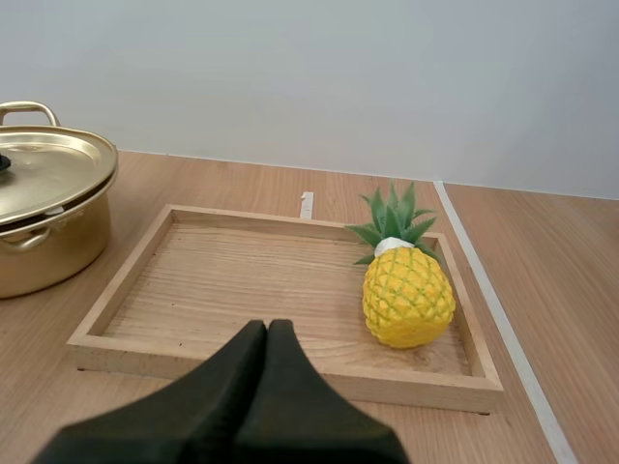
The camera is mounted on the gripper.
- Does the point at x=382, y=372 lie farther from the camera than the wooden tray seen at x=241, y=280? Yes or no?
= no
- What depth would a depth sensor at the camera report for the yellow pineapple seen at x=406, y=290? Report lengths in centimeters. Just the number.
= 22.7
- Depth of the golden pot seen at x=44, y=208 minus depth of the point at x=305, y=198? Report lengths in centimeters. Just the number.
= -18.5
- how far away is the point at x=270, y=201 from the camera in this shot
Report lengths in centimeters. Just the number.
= 41.2
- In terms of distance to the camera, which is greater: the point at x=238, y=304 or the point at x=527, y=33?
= point at x=527, y=33
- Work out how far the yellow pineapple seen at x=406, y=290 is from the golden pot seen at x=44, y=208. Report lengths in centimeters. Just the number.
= 23.4
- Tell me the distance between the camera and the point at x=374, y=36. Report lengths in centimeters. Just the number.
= 38.6
